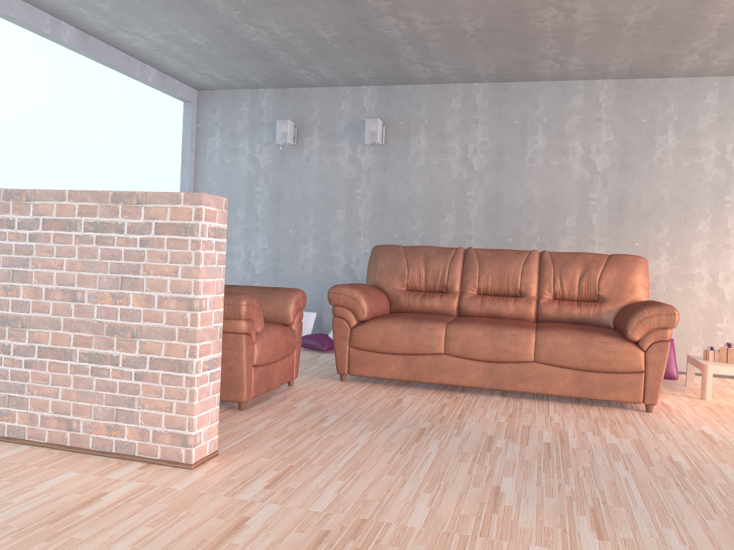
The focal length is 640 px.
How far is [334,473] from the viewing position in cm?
247

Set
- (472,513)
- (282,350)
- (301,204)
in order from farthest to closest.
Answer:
(301,204) > (282,350) > (472,513)

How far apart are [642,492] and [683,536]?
394 mm

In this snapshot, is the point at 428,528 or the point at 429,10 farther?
the point at 429,10

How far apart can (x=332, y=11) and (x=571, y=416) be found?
9.75 ft

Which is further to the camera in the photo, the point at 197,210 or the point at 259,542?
the point at 197,210

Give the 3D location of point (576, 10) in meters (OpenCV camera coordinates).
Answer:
(1.33, -1.67, 4.02)

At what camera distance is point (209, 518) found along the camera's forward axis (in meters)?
1.99

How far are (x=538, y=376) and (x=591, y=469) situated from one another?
4.23 feet

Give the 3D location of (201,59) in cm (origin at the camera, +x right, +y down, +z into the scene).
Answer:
(-141, -184, 541)

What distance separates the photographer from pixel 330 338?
5.63 metres

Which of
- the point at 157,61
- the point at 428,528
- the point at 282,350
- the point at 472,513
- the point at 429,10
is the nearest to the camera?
the point at 428,528

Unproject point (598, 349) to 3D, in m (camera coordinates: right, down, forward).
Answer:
(1.39, 0.45, 3.82)

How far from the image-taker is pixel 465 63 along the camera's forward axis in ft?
17.0

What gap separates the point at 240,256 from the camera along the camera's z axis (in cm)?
637

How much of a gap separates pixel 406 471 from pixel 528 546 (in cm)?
70

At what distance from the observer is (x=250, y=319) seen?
11.0 feet

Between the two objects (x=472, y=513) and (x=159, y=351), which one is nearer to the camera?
(x=472, y=513)

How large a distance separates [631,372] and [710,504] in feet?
5.03

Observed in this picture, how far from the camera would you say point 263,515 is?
2.03 metres

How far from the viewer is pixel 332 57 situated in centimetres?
520

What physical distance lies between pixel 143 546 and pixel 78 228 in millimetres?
1331

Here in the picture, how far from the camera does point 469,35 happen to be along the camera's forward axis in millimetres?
4547
